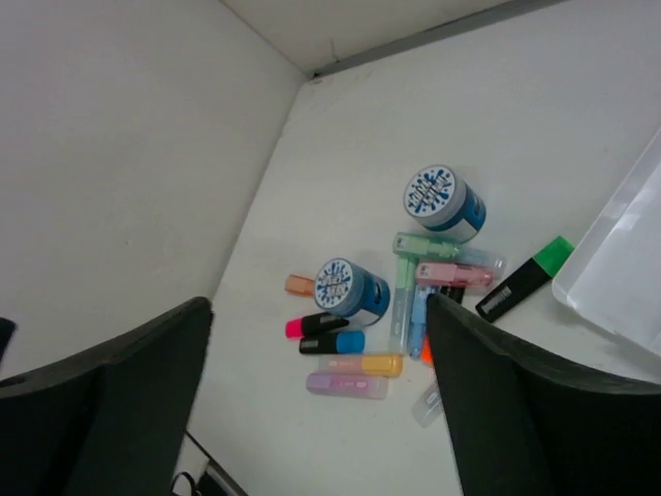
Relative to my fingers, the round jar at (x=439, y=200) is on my right.
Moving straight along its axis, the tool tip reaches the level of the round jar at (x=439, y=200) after 22.1 cm.
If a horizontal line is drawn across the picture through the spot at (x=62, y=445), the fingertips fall above it.
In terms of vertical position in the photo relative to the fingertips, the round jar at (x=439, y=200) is further up.
